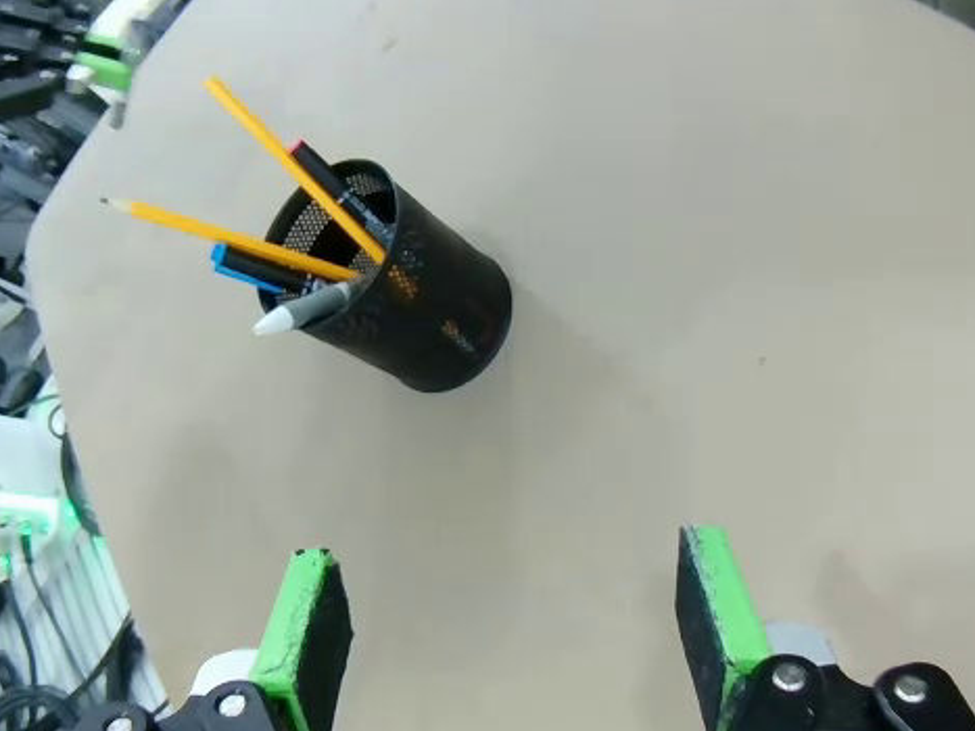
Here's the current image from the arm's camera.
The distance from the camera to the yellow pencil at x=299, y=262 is 0.333 m.
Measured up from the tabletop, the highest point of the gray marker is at 0.115 m.
